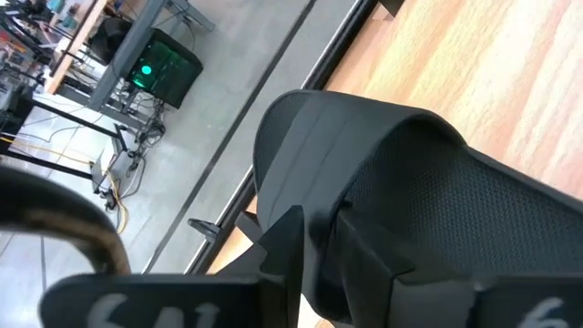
(1) What's the camera depth reading for pixel (x=97, y=88)?
(A) 2.41 meters
(B) 5.04 meters
Solution: A
(2) i need the depth for pixel (x=260, y=111)
(A) 3.67 meters
(B) 0.52 meters
(C) 1.91 meters
(D) 1.00 meters
Solution: C
(3) How far is pixel (x=26, y=16) from me, looking through this camera?
(A) 2.16 meters
(B) 4.50 meters
Solution: A
(4) Looking at this photo, what's the depth of pixel (x=556, y=84)?
(A) 0.09 meters
(B) 0.16 meters
Solution: B
(5) Judging from the image, how far is pixel (x=325, y=157) from pixel (x=137, y=87)?
(A) 5.37 meters
(B) 2.76 meters
(C) 10.46 meters
Solution: B
(6) please estimate depth for pixel (x=58, y=168)
(A) 5.38 meters
(B) 1.46 meters
(C) 2.80 meters
(D) 10.33 meters
Solution: C
(7) If you measured straight from pixel (x=260, y=111) to pixel (x=556, y=84) with a ruler, what would you get?
(A) 0.49 meters
(B) 1.82 meters
(C) 0.95 meters
Solution: B
(8) So how far is pixel (x=58, y=168) from pixel (x=26, y=16)?
(A) 1.32 meters
(B) 0.69 meters
(C) 2.52 meters
Solution: A
